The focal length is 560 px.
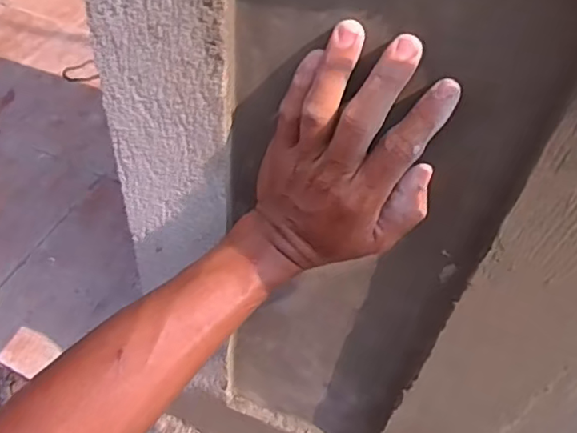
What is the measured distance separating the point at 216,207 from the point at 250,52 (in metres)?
0.128

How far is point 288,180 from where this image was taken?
14.10 inches

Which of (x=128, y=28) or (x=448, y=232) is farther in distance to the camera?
(x=448, y=232)

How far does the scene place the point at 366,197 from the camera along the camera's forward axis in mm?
331

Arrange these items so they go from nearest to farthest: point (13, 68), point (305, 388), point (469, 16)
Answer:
point (469, 16) → point (305, 388) → point (13, 68)

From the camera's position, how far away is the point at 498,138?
1.097 feet

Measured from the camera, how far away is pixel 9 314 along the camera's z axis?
0.846 m

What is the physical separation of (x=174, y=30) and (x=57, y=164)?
81.1 cm

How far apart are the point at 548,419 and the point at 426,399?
0.098 meters

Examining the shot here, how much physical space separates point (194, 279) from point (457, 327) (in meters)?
0.199

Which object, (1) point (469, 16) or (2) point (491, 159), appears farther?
(2) point (491, 159)

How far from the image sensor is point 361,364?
1.792 ft

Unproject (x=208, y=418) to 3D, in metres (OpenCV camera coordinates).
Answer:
(-0.114, 0.282, 0.768)

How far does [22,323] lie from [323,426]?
1.668ft

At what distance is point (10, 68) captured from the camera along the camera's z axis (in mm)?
1211

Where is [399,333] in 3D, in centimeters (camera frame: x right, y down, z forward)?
(9.2, 10.0, 48.9)

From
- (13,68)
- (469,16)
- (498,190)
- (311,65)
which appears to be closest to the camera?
(469,16)

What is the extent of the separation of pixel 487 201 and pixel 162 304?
21.6cm

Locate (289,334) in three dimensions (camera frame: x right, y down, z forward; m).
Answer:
(-0.002, 0.113, 0.540)

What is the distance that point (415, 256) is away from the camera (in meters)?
0.411

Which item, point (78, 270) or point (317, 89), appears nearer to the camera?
point (317, 89)

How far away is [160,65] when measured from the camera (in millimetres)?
347

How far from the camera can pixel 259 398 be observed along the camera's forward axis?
2.154 feet
